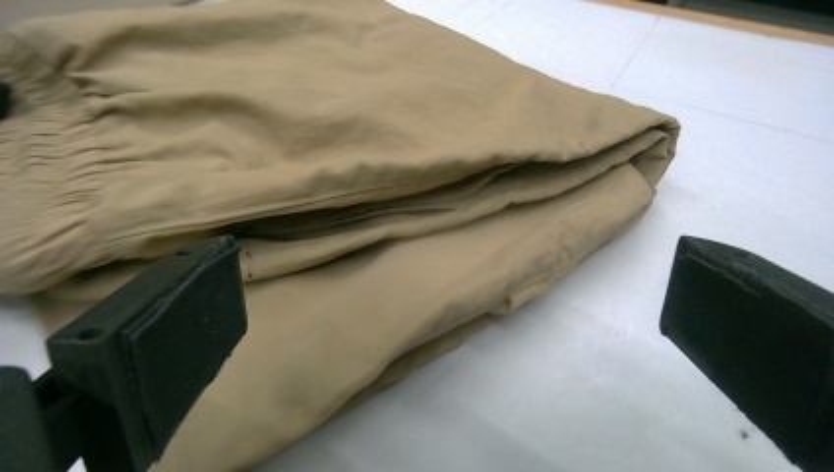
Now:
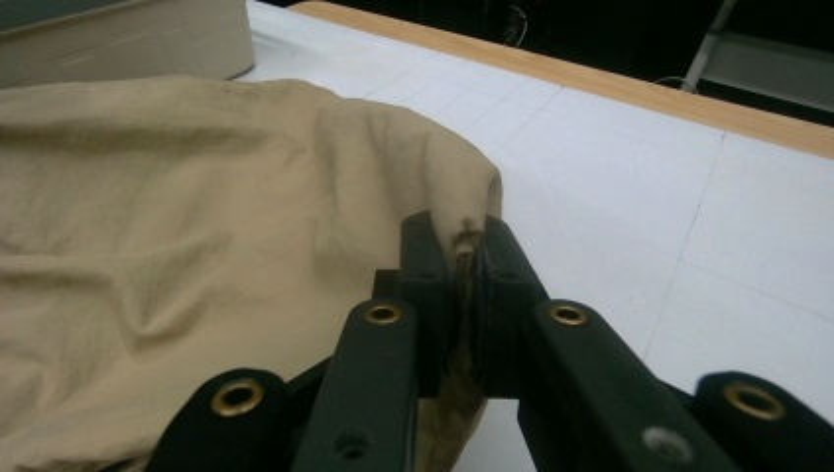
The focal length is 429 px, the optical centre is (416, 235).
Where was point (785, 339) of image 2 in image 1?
[686, 124]
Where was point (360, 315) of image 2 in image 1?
on the gripper
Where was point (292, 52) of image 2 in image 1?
out of view
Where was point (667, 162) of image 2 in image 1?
[610, 33]
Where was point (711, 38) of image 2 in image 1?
out of view
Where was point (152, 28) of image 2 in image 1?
out of view
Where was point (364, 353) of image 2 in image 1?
on the gripper
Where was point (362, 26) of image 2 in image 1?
out of view
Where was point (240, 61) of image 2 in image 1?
out of view
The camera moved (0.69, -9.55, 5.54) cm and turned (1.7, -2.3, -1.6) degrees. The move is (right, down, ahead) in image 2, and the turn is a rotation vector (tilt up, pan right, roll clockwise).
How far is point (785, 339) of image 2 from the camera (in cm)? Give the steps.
Same point in image 1: (686, 124)
Lens distortion: small
With the camera's turn undone = (686, 124) rotated by (-1.7, 2.3, 1.6) degrees = (712, 143)
Parallax in y = 143 - 339 = -196 px
Pixels from centre = 143 - 235 = -92 px
Depth = (focal length · move down - pixels from centre · move ahead) / parallax = (429 · (-9.55) - (-92) · 5.54) / (-196) = (-4096.95 - (-509.68)) / (-196) = -3587.27 / (-196) = 18.3 cm
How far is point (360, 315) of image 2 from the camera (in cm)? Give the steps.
Same point in image 1: it moves with the camera, so can't triangulate
Estimated depth ≈ 7.0 cm
